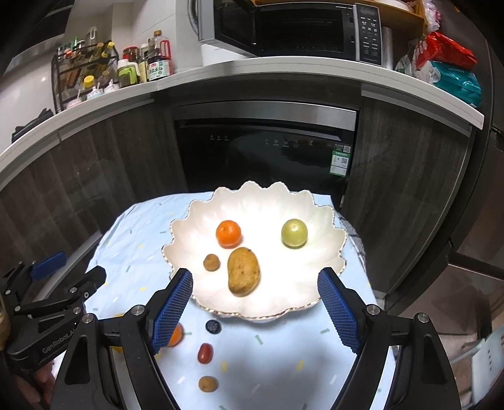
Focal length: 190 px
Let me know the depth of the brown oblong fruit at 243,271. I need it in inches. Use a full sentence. In camera coordinates, the brown oblong fruit at 243,271 has a depth of 10.6 inches.
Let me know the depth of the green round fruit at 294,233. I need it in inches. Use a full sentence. In camera coordinates, the green round fruit at 294,233 has a depth of 12.6 inches.
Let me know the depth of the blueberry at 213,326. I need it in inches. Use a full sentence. In camera coordinates, the blueberry at 213,326 has a depth of 9.1 inches.
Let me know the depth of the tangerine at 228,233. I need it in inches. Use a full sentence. In camera coordinates, the tangerine at 228,233 has a depth of 13.0 inches.
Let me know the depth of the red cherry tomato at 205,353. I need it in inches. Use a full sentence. In camera coordinates, the red cherry tomato at 205,353 has a depth of 7.8 inches.
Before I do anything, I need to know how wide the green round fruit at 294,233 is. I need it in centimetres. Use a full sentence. For the green round fruit at 294,233, the width is 4.6 centimetres.
